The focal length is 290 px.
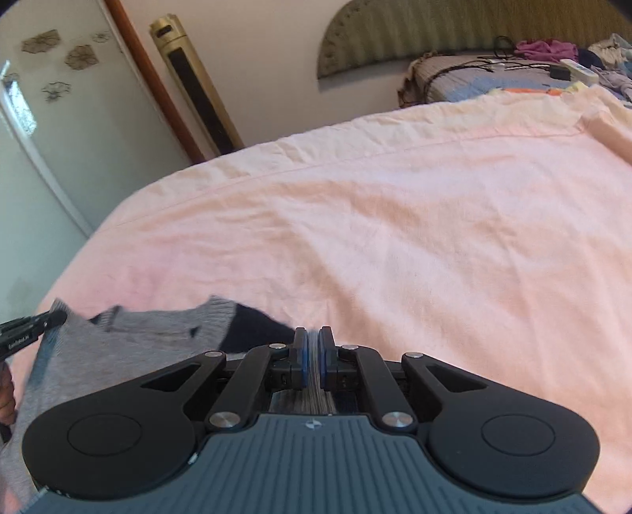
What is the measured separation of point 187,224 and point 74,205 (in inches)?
29.26

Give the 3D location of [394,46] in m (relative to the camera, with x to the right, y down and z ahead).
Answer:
(0.308, -0.824, 0.851)

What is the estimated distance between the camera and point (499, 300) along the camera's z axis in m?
0.148

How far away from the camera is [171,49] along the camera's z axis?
785 mm

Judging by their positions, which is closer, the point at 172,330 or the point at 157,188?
the point at 172,330

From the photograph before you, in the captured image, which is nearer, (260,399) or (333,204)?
(260,399)

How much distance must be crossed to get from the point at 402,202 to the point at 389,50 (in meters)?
1.009

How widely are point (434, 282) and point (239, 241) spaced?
0.635 feet

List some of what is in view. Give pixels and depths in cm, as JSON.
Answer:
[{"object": "pink sheet", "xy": [395, 218], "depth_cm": 23.2}]

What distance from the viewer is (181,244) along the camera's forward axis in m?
0.338

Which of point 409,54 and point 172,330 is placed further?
point 409,54

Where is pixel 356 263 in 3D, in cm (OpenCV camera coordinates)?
(3.2, -0.1, 21.2)

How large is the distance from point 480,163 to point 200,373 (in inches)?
11.34

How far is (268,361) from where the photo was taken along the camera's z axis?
87mm

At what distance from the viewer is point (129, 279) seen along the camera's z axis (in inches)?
13.11

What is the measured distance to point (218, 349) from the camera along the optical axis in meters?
0.195

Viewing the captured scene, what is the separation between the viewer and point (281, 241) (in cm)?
26.3

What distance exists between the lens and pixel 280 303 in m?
0.214
